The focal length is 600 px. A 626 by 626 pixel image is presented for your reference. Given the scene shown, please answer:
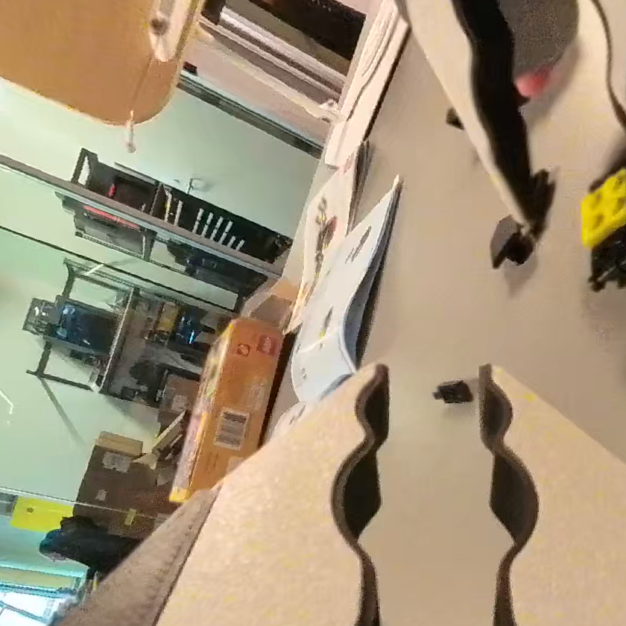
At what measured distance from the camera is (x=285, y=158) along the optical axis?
4.713 m

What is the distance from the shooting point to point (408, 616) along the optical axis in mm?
194

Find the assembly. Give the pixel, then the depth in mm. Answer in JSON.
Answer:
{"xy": [609, 207], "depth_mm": 158}

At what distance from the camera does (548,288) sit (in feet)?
0.626

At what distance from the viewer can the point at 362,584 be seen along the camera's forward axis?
73 millimetres

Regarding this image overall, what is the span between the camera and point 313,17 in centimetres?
279.8

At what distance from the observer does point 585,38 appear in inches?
9.26

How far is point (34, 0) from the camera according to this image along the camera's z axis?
0.566 meters
